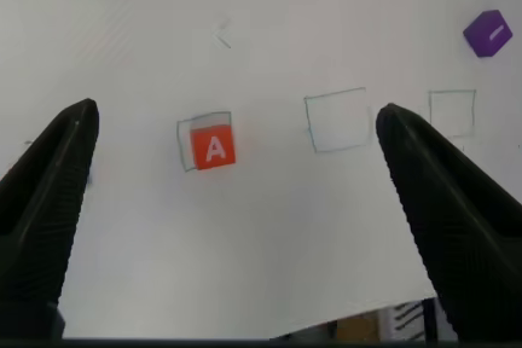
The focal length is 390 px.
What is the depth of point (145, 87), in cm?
29.0
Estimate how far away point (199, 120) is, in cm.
30.3
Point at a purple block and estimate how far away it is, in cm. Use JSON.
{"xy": [489, 34], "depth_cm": 33.9}
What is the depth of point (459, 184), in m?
0.088
